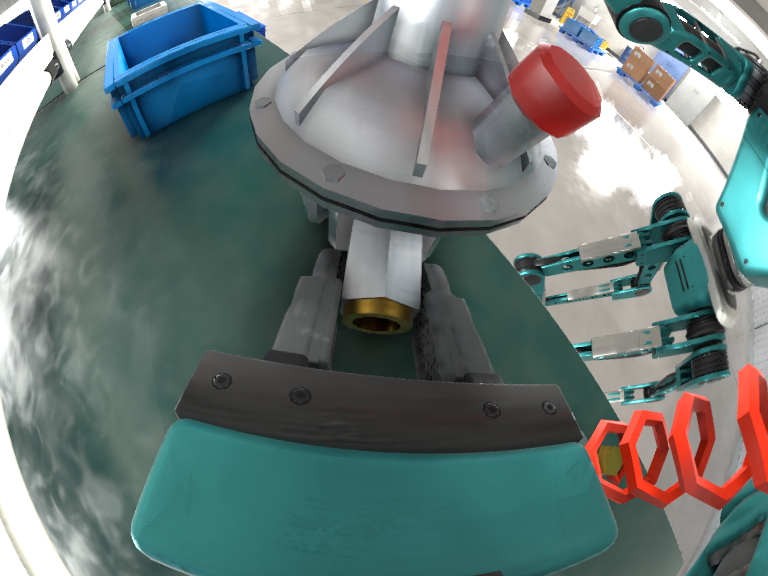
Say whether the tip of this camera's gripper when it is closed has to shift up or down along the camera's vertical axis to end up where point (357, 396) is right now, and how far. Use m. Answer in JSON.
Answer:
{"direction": "down", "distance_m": 0.027}

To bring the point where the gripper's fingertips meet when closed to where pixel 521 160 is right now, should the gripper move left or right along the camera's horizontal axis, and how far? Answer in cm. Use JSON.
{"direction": "right", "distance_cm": 5.0}

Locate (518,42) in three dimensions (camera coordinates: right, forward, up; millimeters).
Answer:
(1638, 2540, 2990)

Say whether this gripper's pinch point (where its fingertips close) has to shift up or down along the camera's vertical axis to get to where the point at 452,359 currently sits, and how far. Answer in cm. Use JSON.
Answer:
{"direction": "down", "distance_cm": 2.7}

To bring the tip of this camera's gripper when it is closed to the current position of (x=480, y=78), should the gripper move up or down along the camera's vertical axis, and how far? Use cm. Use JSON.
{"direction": "up", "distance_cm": 6.7}

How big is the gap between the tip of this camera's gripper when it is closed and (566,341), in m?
0.14

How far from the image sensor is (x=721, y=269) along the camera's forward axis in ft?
0.89

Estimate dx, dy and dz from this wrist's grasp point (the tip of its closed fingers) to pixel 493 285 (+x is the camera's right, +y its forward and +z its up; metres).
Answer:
(0.072, 0.029, -0.002)

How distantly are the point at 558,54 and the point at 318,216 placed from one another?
0.419ft

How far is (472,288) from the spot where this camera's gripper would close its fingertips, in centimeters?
6.2

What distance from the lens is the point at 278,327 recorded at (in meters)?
0.15

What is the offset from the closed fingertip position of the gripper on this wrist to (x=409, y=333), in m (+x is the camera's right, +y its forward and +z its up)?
(0.017, 0.008, -0.029)

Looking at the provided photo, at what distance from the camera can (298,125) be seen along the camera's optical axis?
84 mm

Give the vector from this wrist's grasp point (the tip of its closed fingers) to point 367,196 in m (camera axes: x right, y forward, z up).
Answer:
(-0.002, -0.073, 0.021)

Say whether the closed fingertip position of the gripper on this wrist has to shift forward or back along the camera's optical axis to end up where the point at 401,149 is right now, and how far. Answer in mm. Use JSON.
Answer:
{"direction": "back", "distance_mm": 75}

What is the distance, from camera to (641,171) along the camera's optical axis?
182.4 centimetres

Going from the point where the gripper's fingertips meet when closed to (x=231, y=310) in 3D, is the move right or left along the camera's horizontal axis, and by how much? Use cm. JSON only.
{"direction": "left", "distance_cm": 8.0}

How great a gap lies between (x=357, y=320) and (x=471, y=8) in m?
0.13

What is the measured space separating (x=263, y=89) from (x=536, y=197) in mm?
113

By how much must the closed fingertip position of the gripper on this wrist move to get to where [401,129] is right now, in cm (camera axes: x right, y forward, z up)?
(0.8, -7.7, 4.0)
